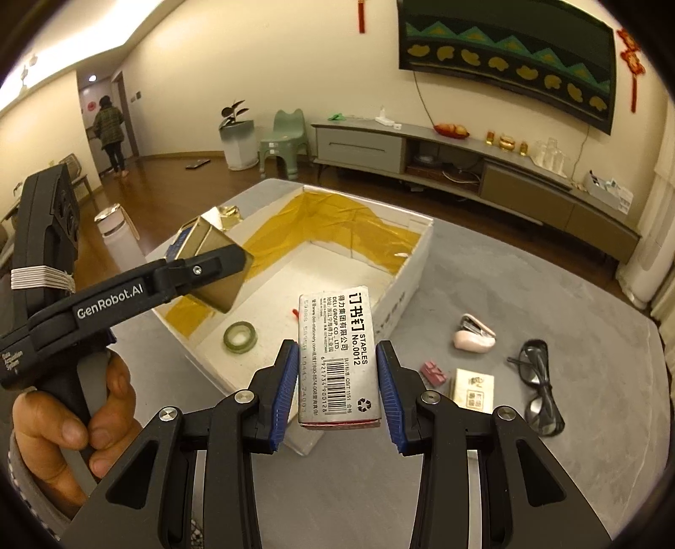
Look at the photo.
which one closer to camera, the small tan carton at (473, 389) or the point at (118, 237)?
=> small tan carton
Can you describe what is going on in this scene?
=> A gripper is holding up a small box of staples over a table, next to an open white box lined with brown tape. A hand on the left holds a second gripper that is gripping another item. Behind the table is a living room with a TV, a low cabinet and a person walking away.
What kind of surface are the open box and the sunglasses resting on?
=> A grey tabletop
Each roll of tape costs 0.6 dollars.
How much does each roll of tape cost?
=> Each roll of tape costs 0.6 dollars.
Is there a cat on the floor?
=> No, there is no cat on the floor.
